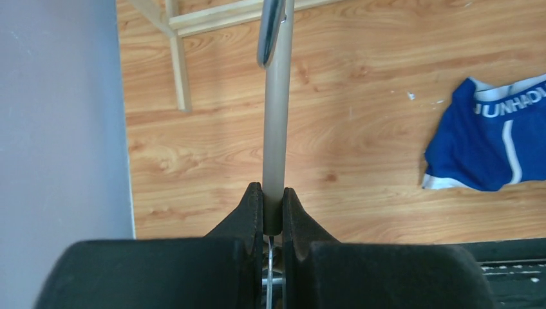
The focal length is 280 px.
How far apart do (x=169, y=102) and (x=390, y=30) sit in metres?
0.379

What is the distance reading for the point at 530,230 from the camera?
388 mm

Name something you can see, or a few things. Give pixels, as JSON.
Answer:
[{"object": "bare wooden hanger", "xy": [278, 116]}]

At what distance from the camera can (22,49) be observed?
36.0cm

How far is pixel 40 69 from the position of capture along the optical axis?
380mm

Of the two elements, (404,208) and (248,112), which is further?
(248,112)

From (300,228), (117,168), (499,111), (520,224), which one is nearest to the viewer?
(300,228)

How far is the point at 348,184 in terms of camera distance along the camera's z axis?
0.428 meters

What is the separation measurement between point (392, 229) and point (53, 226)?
1.574 feet

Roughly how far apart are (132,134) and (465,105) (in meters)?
0.530

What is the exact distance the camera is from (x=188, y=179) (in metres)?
0.468

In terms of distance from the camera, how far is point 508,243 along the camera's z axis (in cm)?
39.5

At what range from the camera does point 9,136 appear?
33.4 cm

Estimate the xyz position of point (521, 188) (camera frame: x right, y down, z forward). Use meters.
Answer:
(0.347, 0.045, 0.392)

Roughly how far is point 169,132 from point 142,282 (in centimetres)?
47.9

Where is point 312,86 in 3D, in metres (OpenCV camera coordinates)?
(0.055, -0.112, 0.442)

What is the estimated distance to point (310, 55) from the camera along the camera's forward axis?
44.4 centimetres

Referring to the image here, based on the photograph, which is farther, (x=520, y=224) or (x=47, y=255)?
(x=520, y=224)
